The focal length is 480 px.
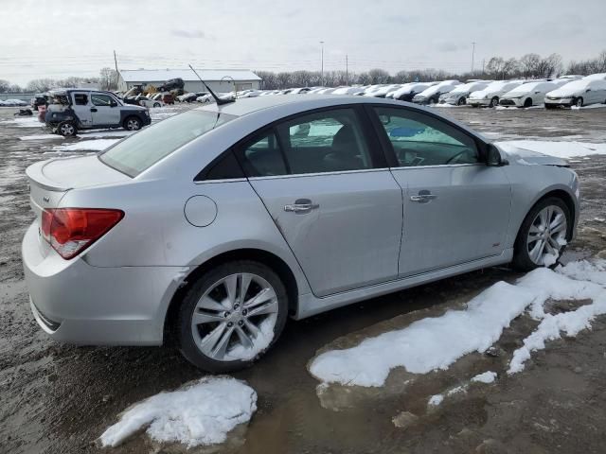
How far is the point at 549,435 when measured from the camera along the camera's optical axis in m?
2.36

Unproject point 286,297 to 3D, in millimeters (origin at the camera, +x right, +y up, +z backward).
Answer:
(-104, -444, -3033)

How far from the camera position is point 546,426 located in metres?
2.43

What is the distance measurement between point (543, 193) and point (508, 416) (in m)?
2.29

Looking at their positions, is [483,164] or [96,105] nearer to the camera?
[483,164]

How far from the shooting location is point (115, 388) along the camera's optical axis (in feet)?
9.35

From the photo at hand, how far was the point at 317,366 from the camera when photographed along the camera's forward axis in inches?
117

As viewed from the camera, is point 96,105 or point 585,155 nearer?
point 585,155

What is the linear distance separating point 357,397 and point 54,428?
1.61m

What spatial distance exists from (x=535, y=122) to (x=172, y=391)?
882 inches

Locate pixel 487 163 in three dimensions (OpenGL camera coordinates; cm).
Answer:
(146, 51, -382)

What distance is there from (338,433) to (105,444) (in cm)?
115

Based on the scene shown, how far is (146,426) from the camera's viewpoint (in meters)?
2.48

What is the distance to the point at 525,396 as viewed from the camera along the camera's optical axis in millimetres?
2650

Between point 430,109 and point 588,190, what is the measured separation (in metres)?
5.37

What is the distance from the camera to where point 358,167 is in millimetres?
3250

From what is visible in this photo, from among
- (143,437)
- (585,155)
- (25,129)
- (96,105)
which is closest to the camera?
(143,437)

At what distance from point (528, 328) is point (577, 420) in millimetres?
942

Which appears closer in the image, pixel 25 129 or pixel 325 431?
pixel 325 431

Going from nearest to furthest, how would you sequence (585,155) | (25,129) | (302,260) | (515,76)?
(302,260)
(585,155)
(25,129)
(515,76)

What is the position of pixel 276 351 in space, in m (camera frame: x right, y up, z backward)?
(-0.18, -0.83, -3.21)

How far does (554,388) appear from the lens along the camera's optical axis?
272 cm

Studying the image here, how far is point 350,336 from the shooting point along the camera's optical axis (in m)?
3.34
